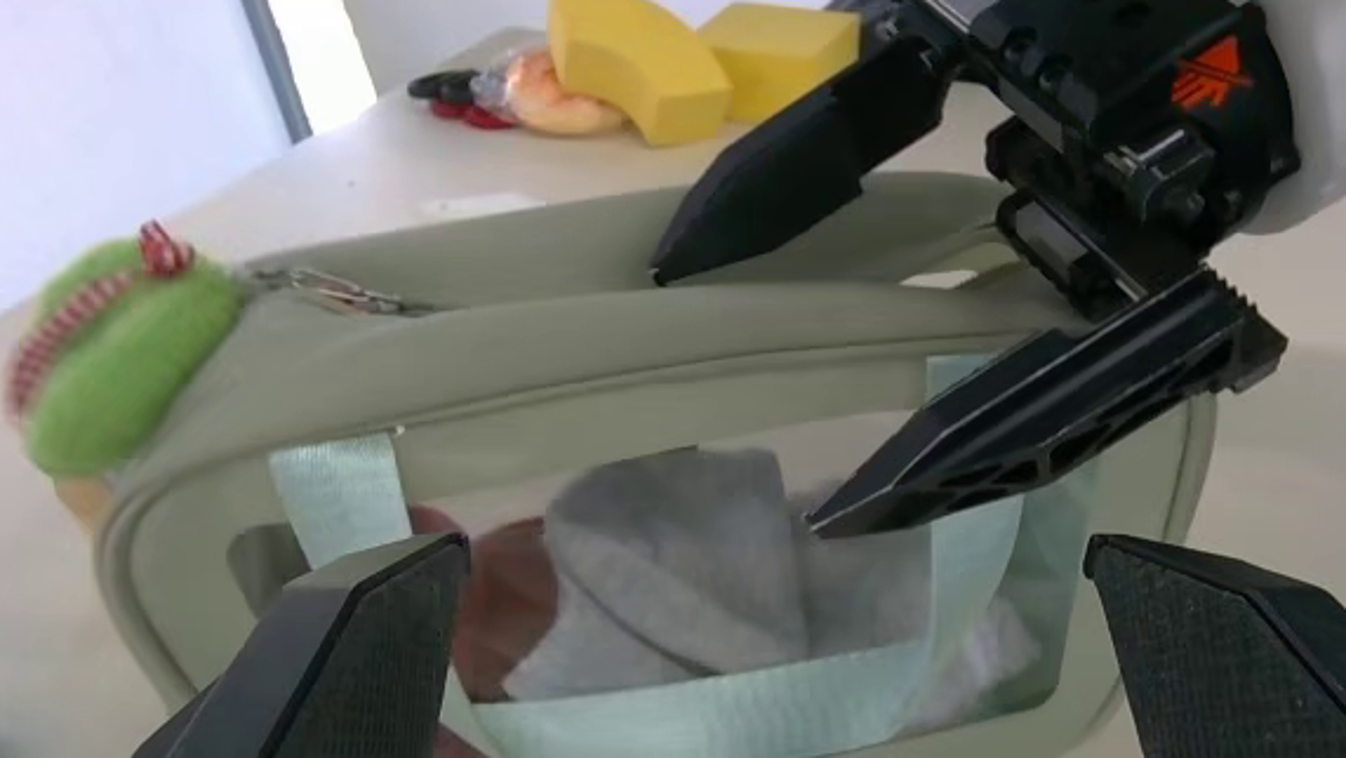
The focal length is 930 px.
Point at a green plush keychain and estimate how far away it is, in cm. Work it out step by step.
Pixel: (109, 366)
Edge pixels: (29, 452), (187, 244)
Span in pixels = √((187 - 29)² + (452 - 244)²) = 261 px
Actual span ≈ 5.7 cm
Depth = focal length × actual span / span in pixels = 930 × 5.7 / 261 = 20.3 cm
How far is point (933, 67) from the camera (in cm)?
18.9
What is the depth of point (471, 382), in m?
0.178
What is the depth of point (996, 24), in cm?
17.2
